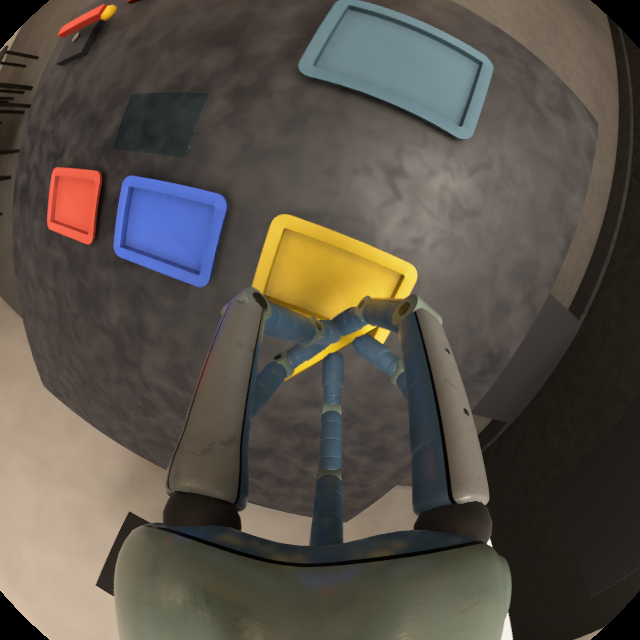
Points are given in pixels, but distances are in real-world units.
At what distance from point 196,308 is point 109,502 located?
5.260ft

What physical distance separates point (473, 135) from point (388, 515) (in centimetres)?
211.9

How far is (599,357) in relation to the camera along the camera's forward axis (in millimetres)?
744

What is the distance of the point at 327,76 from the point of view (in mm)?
158

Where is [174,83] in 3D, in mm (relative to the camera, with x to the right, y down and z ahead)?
(-166, -271, 162)

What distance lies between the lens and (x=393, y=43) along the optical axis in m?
0.138

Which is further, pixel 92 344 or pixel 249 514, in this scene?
pixel 249 514

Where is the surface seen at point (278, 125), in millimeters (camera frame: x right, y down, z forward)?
(-40, -189, 192)

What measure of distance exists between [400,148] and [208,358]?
0.246m

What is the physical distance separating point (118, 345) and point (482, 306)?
20.64 inches

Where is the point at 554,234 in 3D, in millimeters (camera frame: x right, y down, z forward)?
(298, -109, 209)

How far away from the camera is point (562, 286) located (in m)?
0.965

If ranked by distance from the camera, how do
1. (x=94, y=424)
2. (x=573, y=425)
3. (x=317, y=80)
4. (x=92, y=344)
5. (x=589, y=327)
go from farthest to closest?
(x=589, y=327) → (x=573, y=425) → (x=94, y=424) → (x=92, y=344) → (x=317, y=80)

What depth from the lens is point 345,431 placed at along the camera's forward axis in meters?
0.351

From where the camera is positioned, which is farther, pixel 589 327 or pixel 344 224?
pixel 589 327

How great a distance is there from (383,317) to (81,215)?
41.7cm

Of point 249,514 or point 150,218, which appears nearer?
point 150,218

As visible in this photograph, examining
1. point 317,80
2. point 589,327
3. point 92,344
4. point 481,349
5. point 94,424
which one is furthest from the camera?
point 589,327

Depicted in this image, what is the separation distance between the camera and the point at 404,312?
0.278ft

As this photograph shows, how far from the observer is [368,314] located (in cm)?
12.0

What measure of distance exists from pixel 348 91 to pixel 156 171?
0.223 meters

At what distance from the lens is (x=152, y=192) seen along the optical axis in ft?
0.715

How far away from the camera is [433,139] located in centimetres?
18.8
